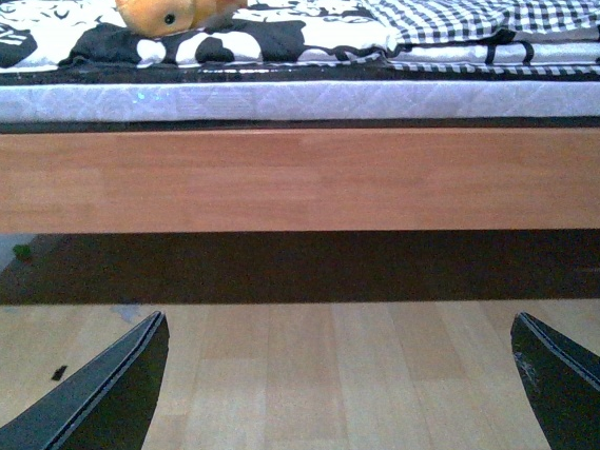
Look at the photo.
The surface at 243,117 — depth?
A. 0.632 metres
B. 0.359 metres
A
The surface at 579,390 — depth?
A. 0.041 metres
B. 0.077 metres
B
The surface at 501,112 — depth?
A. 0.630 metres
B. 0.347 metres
A
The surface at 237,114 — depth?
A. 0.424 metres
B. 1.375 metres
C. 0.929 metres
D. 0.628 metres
D
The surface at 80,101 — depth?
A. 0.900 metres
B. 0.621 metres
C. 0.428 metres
B
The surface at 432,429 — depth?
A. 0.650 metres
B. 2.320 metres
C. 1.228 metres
A
